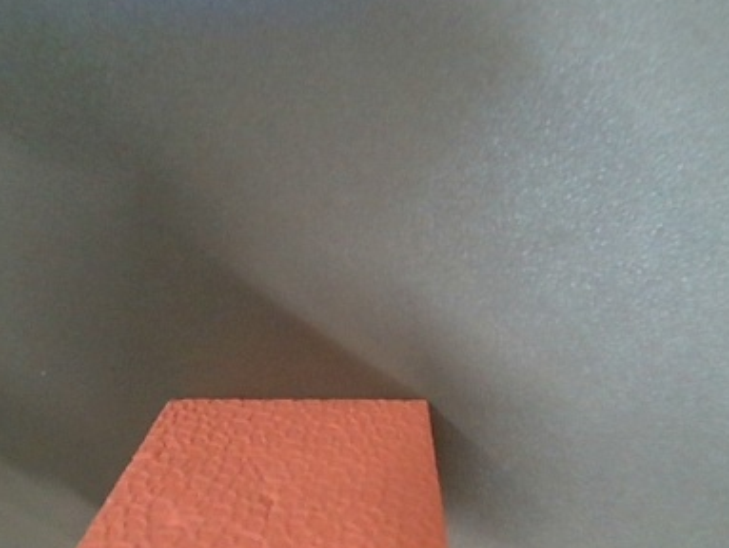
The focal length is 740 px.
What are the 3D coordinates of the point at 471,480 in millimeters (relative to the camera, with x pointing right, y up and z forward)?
(25, -49, 173)

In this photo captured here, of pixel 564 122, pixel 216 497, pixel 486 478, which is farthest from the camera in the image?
pixel 486 478

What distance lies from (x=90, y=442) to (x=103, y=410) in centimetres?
1.0

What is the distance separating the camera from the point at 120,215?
163 mm

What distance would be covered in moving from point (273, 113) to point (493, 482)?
0.321 ft

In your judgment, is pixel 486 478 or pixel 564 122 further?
pixel 486 478

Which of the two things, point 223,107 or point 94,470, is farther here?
point 94,470

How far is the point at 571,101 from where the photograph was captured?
0.494 ft

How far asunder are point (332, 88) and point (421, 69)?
0.018 metres

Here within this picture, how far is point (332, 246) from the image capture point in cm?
16.1

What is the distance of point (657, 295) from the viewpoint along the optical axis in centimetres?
15.9

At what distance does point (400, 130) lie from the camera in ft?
0.506

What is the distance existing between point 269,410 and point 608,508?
83 millimetres

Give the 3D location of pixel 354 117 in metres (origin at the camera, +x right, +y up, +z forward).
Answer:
(-0.002, 0.032, 0.154)

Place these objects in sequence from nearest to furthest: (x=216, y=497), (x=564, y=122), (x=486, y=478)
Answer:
(x=216, y=497), (x=564, y=122), (x=486, y=478)

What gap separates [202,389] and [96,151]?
0.059m

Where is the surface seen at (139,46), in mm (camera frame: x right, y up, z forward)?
(-47, 47, 154)

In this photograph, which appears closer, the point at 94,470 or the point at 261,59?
the point at 261,59

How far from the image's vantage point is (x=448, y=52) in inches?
5.91

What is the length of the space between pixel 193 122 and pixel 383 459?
0.081m

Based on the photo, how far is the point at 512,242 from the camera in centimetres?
15.8

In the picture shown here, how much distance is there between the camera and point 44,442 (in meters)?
0.178

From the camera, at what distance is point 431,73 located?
151mm
